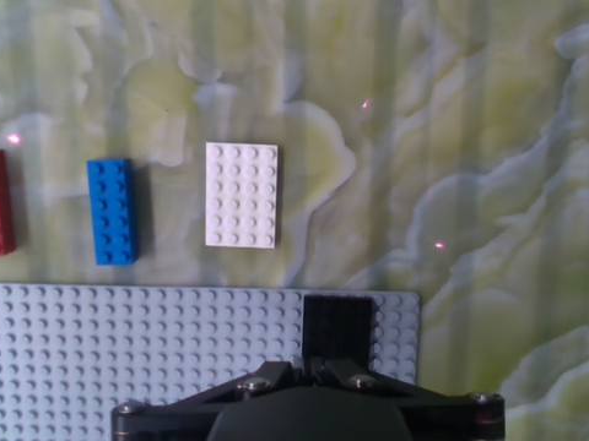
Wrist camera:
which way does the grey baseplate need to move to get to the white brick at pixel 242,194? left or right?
right
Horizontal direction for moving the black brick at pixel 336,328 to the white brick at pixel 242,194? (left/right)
left
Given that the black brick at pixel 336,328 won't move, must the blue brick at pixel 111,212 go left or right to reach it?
right
